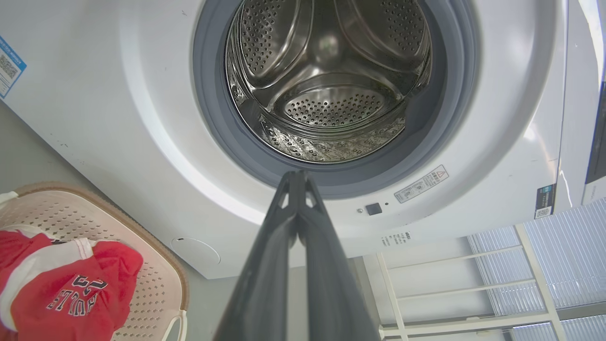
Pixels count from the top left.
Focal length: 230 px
Q1. Say whether the spot at pixel (532, 102) sits closer to the lens than the spot at pixel (251, 230) does. Write 1 for yes and 0 for no.
A1. 1

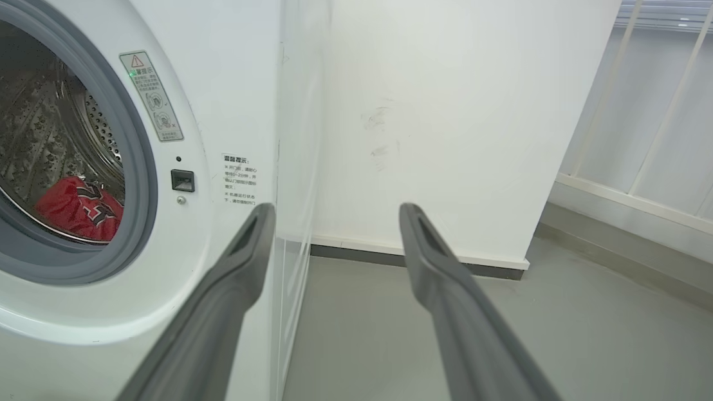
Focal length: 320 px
Q2. Say whether the spot at pixel (645, 265) sits closer to the lens than the spot at pixel (414, 128) does. Write 1 for yes and 0 for no.
A2. 0

